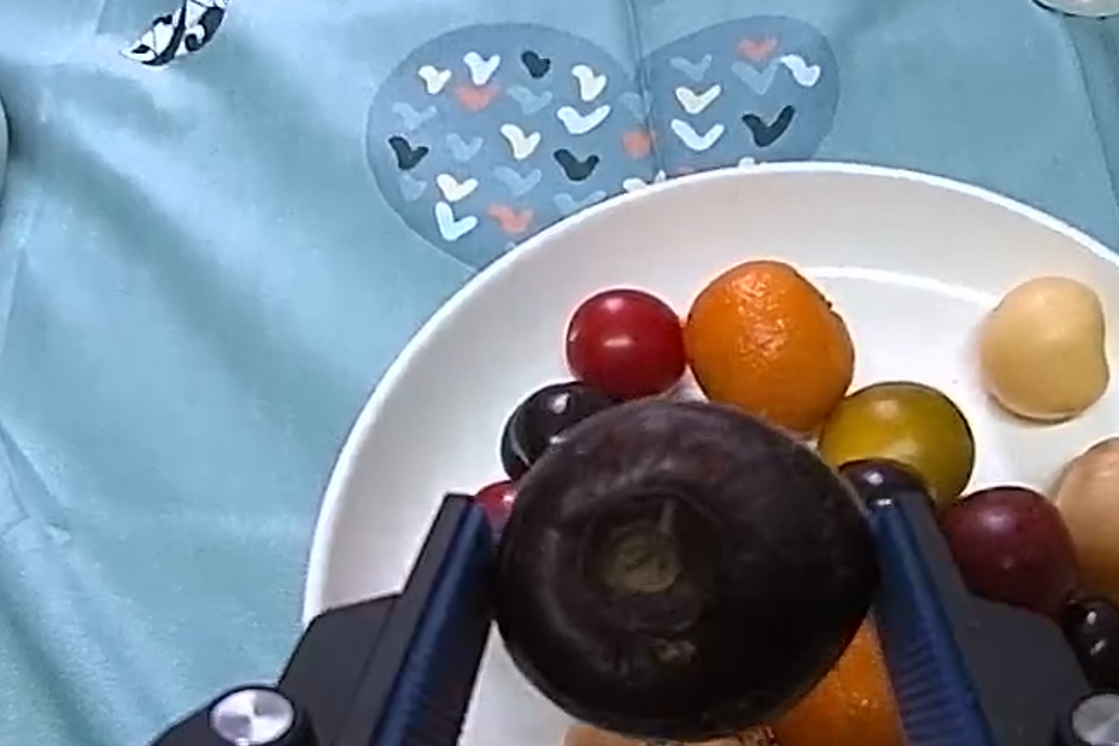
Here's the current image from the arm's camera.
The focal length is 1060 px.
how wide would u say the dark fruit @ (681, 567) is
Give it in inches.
The dark fruit @ (681, 567): about 1.6 in.
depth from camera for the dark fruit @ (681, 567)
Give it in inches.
The camera is 4.3 in from the dark fruit @ (681, 567).
